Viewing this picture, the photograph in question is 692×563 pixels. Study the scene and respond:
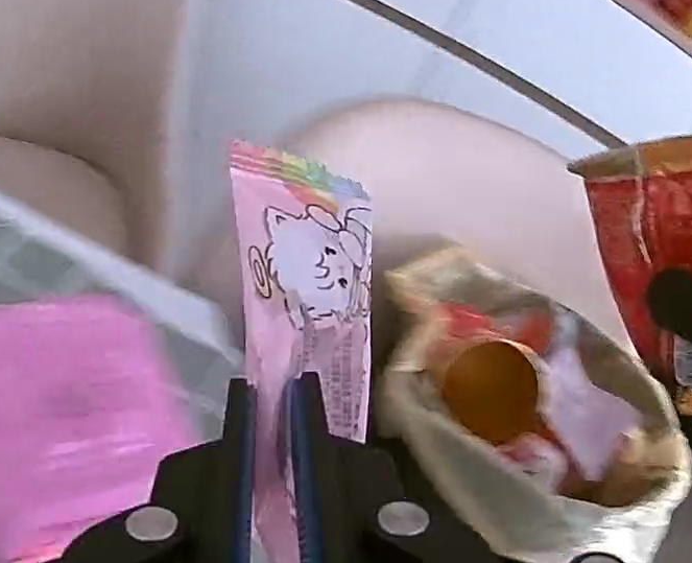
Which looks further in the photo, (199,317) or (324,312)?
(199,317)

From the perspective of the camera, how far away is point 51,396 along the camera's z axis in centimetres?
18.9

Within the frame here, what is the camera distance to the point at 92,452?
0.611ft

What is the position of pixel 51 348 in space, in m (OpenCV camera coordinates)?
(-0.098, 0.024, 0.199)

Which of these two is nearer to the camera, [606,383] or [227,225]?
[227,225]

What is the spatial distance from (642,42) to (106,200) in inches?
31.99

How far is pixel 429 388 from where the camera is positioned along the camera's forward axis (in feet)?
1.10

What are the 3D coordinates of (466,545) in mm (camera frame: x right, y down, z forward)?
(16, 34, 78)

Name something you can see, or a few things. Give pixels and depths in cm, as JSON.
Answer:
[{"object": "pink box", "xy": [53, 415], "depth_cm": 18.5}, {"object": "trash bag", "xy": [543, 415], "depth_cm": 36.4}, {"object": "pink cartoon wrapper", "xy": [309, 277], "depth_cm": 14.0}]

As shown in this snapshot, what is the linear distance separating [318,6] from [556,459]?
2.453 ft

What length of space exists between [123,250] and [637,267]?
73.5 cm

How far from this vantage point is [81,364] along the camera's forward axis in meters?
0.20

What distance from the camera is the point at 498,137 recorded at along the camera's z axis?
437 millimetres

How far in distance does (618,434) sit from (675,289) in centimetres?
24.4

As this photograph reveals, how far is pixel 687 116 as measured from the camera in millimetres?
876

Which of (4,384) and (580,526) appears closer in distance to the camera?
(4,384)

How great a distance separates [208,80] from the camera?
0.99 m

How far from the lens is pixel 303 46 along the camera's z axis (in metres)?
0.93
